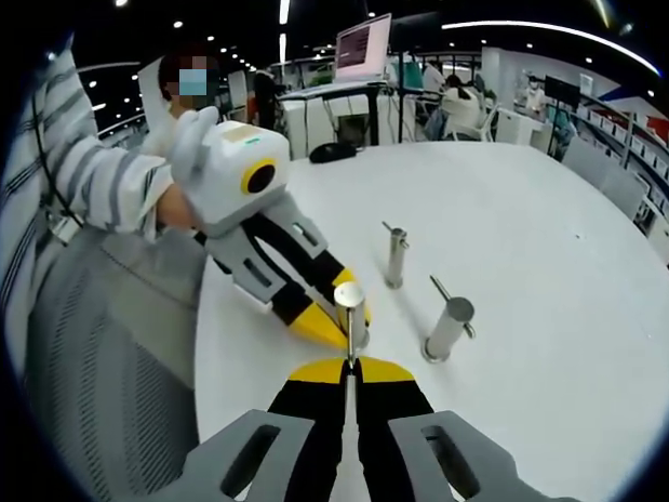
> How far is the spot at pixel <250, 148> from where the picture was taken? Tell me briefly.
From where the picture was taken, the spot at pixel <250, 148> is about 11.7 cm away.
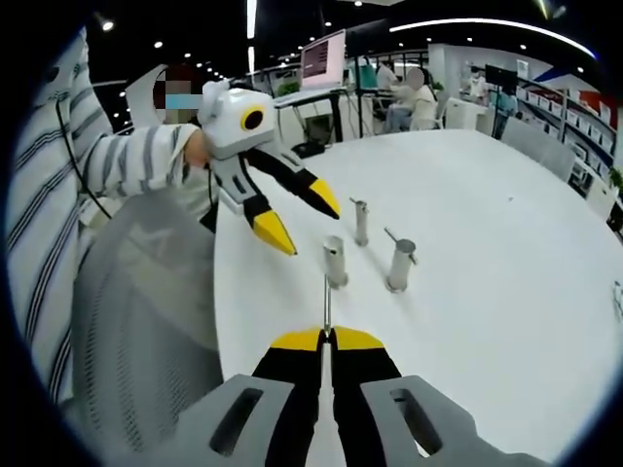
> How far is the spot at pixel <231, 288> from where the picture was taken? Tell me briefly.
From where the picture was taken, the spot at pixel <231, 288> is about 25.0 cm away.
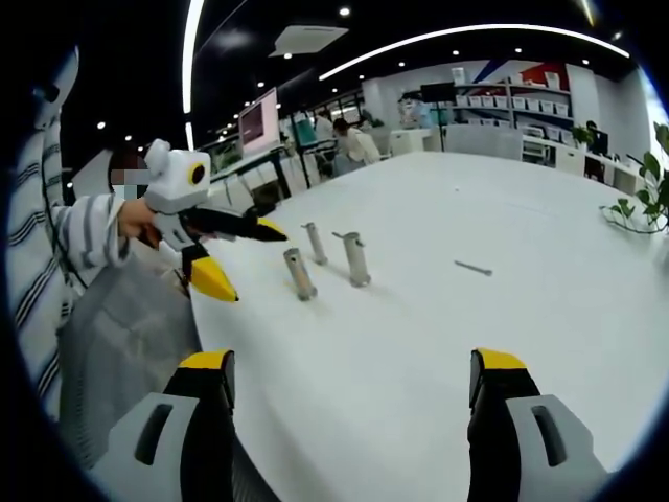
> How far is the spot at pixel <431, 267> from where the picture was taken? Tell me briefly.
From where the picture was taken, the spot at pixel <431, 267> is about 27.0 cm away.
